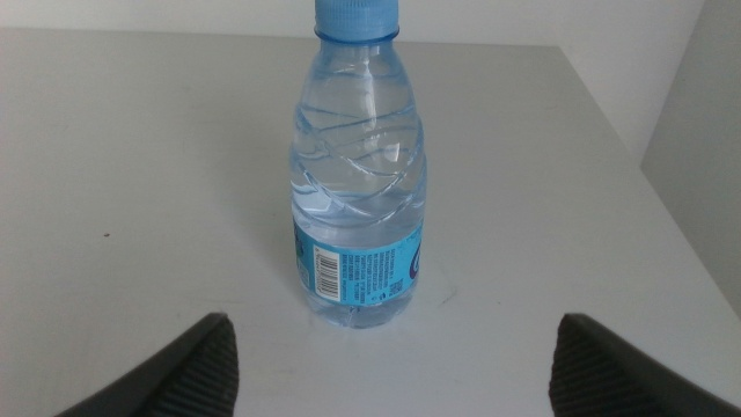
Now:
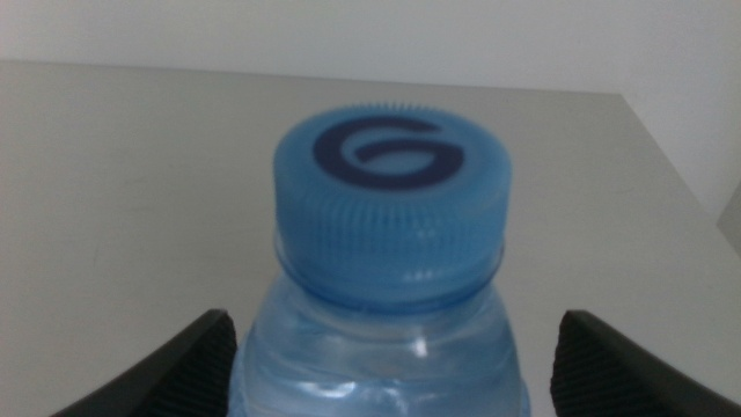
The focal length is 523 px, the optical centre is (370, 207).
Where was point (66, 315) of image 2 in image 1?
[180, 179]
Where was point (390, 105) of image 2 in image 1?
hidden
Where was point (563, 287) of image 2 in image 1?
[508, 164]
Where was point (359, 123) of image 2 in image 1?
hidden
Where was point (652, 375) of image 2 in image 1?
on the gripper
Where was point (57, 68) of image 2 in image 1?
[128, 37]
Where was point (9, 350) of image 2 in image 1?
[148, 196]
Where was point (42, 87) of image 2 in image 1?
[120, 49]
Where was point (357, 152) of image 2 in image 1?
hidden
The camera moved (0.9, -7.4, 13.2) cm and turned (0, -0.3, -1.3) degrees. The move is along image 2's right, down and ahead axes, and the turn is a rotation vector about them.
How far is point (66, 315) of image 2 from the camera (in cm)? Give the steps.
Match in image 1: (180, 179)
Lens distortion: small
Corrected for the turn = (180, 179) rotated by (0, 0.3, 1.3) degrees = (184, 175)
Disparity in y = 175 - 315 = -140 px
Pixels from centre = 175 - 207 = -32 px
Depth = (focal length * move down - pixels from centre * move ahead) / disparity = (523 * (-7.4) - (-32) * 13.2) / (-140) = (-3870.2 - (-422.4)) / (-140) = -3447.8 / (-140) = 24.6 cm
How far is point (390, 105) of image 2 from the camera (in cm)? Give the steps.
Match in image 1: hidden, so can't triangulate
Depth by eye: about 43.2 cm
